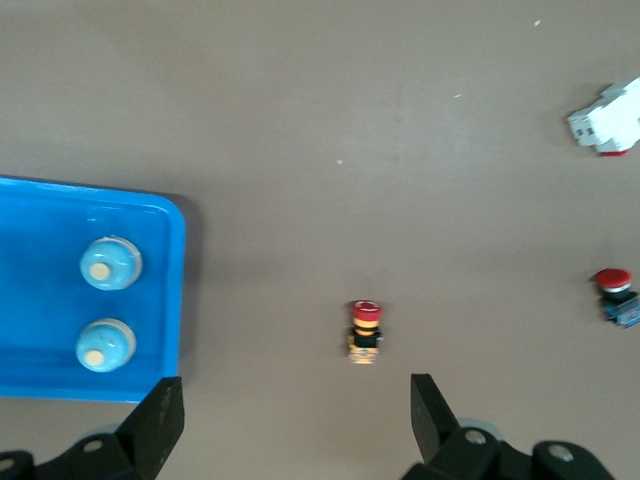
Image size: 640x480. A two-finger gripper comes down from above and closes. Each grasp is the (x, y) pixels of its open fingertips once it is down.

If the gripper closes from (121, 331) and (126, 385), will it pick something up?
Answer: No

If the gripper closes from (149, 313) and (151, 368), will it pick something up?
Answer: No

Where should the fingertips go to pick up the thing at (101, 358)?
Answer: [[80, 321], [135, 364]]

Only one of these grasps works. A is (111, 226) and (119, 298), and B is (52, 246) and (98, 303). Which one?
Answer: A

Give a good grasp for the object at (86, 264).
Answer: [[93, 233], [135, 291]]

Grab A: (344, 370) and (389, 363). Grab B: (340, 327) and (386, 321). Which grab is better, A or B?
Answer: B

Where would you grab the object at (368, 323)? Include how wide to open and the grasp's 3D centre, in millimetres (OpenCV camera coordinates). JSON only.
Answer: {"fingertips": [[342, 327], [386, 329]], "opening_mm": 60, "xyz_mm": [57, 117, 519]}

